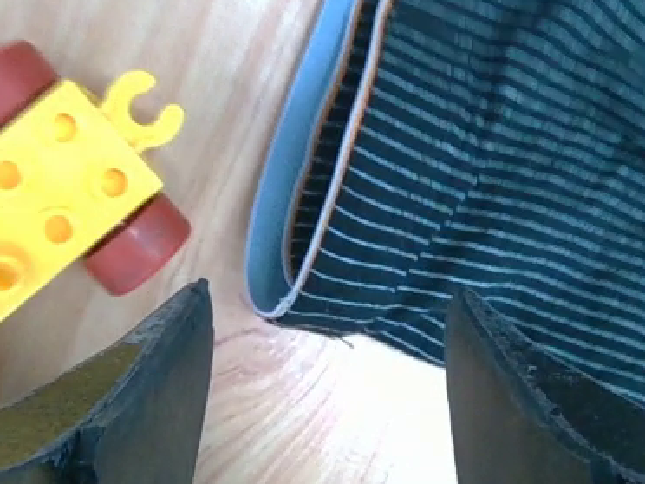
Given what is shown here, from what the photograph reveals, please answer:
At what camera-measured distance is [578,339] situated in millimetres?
225

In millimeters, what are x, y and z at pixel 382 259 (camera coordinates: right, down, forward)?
(16, 4, 195)

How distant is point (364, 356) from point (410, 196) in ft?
0.178

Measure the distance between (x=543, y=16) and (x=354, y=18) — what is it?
53mm

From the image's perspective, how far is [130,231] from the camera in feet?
0.580

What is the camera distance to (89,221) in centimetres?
17.3

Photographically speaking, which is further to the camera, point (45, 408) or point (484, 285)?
point (484, 285)

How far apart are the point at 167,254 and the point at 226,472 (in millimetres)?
76

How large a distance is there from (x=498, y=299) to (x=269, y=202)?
0.072 metres

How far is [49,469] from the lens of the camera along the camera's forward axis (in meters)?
0.066

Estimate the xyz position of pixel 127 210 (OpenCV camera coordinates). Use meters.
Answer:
(-0.045, -0.007, 0.174)

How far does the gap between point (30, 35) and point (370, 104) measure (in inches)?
3.46

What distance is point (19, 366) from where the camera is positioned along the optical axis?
7.96 inches

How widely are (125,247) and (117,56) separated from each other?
0.172 ft

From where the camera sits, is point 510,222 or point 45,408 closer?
point 45,408

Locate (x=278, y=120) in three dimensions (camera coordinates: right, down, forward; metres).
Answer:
(-0.012, -0.034, 0.206)

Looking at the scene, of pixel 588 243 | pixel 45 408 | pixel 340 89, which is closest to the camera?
pixel 45 408

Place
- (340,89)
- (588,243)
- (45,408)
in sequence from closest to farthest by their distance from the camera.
(45,408), (340,89), (588,243)

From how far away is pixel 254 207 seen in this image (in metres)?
0.207

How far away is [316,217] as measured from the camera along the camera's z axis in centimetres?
19.4

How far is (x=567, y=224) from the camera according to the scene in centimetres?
21.7

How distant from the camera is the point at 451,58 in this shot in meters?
0.198
